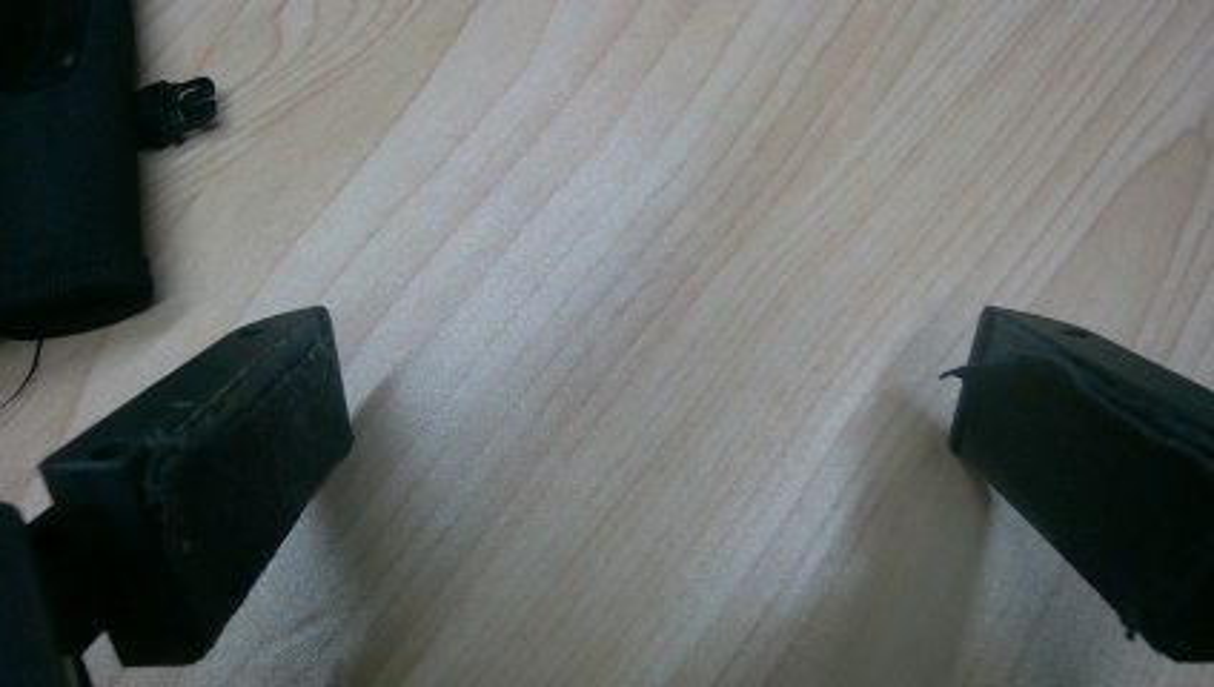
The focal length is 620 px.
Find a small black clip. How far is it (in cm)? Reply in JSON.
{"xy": [176, 110], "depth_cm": 11.5}
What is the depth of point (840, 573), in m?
0.088
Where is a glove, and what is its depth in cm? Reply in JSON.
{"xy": [64, 173], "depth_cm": 10.1}
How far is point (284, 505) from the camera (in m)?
0.071
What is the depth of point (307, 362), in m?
0.076
